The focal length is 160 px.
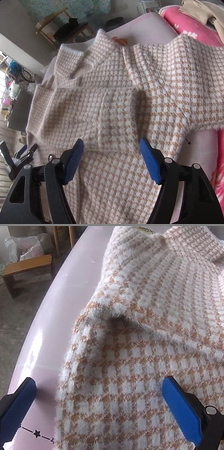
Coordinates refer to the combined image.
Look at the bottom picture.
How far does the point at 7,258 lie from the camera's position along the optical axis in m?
0.987

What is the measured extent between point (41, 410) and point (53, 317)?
0.089 m

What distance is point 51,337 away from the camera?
135 mm

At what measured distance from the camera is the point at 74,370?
99 millimetres

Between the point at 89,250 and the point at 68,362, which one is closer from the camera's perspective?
the point at 68,362

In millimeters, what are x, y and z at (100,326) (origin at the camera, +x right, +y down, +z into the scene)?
(-8, -8, 111)

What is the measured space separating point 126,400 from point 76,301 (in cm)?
11.0

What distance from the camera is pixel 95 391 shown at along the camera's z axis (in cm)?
10.2

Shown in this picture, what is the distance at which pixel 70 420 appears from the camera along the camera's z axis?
0.286 feet

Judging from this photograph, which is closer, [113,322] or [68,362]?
[68,362]

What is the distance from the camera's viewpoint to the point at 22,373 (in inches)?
4.70

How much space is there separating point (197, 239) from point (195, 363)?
0.266m

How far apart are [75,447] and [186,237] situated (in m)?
0.347

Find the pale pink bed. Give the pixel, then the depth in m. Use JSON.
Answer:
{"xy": [57, 315], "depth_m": 0.148}

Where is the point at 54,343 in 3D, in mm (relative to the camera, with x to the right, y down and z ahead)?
(-49, 5, 131)

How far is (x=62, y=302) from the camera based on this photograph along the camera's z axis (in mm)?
159

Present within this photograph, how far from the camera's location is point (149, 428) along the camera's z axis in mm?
93

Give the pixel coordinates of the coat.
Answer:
(163, 331)

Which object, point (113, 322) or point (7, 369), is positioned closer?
point (113, 322)
